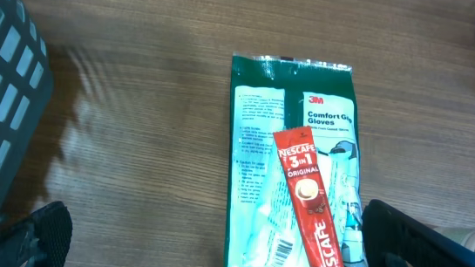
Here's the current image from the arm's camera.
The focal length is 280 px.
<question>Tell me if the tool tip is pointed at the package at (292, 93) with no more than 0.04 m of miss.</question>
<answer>no</answer>
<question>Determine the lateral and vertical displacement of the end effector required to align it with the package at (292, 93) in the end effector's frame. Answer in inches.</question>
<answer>In the gripper's frame, pointing the fingers straight at the package at (292, 93) calls for a shift of 3.0 in to the right and 1.4 in down.</answer>
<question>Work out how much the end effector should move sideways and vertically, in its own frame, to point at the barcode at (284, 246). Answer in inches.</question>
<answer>The in-plane displacement from the gripper axis to the barcode at (284, 246) amounts to 2.0 in to the right and 4.6 in down.</answer>
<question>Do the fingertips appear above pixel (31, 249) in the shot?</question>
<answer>Yes.</answer>
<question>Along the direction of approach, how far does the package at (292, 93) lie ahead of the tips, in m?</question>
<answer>Along the gripper's pointing direction, the package at (292, 93) lies ahead of the fingertips by 0.203 m.</answer>
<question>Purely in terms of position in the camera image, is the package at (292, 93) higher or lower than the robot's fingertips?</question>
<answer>The package at (292, 93) is higher in the camera image.</answer>
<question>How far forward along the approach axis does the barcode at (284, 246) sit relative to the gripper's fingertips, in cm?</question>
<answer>The fingertips would draw level with the barcode at (284, 246) after a forward move of 8.3 cm.</answer>
